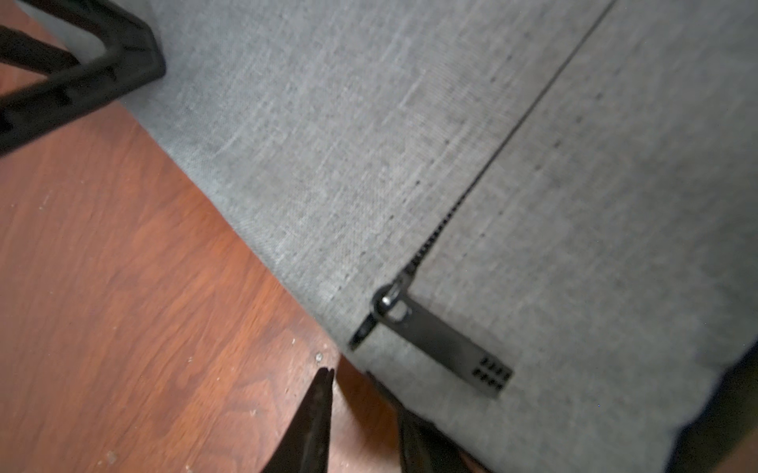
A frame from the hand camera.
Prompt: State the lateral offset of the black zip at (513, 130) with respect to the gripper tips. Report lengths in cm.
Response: right: 3.8 centimeters

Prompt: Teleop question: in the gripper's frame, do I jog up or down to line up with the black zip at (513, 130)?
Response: up

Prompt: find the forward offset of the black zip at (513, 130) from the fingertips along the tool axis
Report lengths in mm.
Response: 14 millimeters

